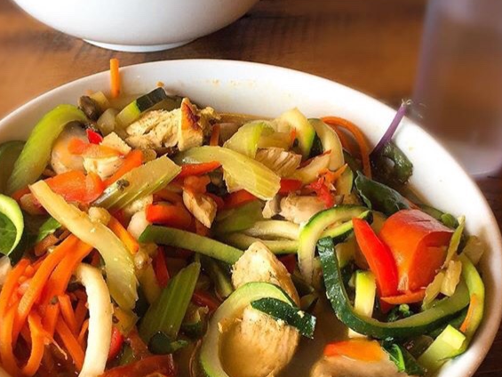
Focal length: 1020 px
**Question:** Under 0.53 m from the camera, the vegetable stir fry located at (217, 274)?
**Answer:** yes

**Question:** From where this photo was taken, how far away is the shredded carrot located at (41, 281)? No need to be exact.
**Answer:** I'd say 0.37 m.

